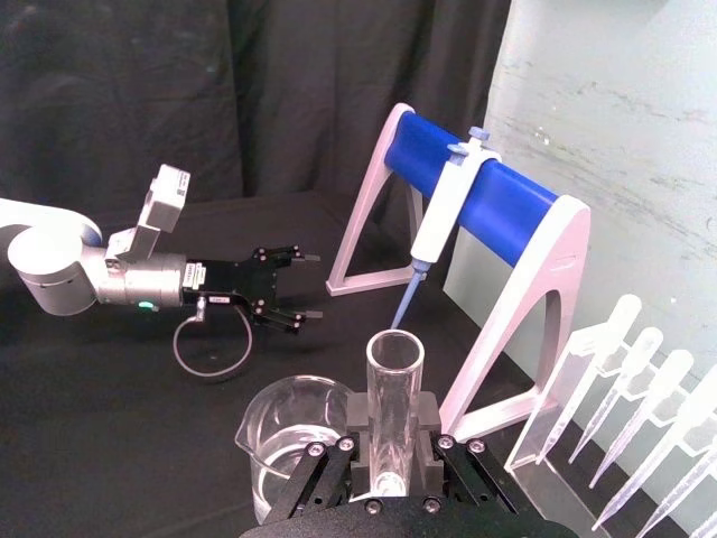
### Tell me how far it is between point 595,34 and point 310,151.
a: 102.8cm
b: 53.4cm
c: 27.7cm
b

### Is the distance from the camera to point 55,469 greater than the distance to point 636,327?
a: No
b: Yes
a

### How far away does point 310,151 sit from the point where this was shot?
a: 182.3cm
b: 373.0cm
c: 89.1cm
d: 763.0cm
c

